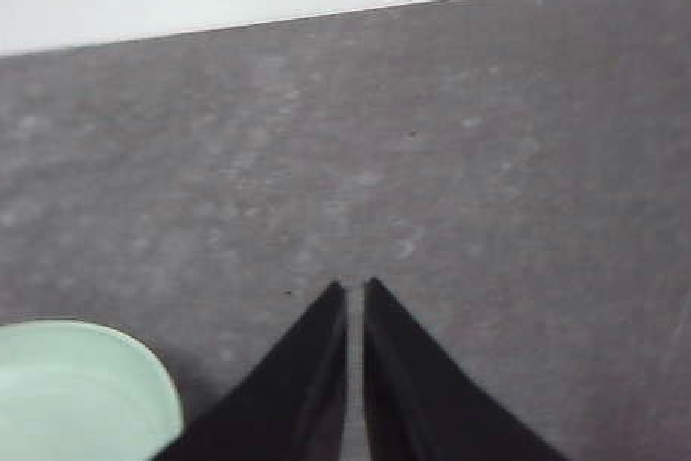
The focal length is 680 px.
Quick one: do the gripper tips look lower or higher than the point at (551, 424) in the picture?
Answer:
Higher.
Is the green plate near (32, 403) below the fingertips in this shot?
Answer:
Yes.
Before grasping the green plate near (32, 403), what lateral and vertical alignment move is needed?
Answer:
14.6 centimetres to the left, 15.4 centimetres down.
